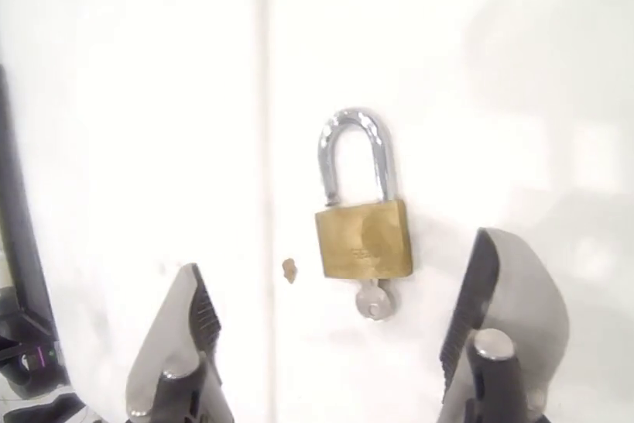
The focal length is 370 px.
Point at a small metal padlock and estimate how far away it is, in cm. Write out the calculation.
Position in the image: (364, 243)
Edge pixels: (345, 109), (375, 319)
Apparent size = √((375 - 345)² + (319 - 109)²) = 212 px
True size ≈ 9.9 cm
Distance = focal length · true size / apparent size = 370 · 9.9 / 212 = 17.3 cm
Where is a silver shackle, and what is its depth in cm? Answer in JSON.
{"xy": [344, 118], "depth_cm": 16.9}
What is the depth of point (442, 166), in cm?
14.9
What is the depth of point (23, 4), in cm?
33.2
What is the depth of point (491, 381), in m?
0.078
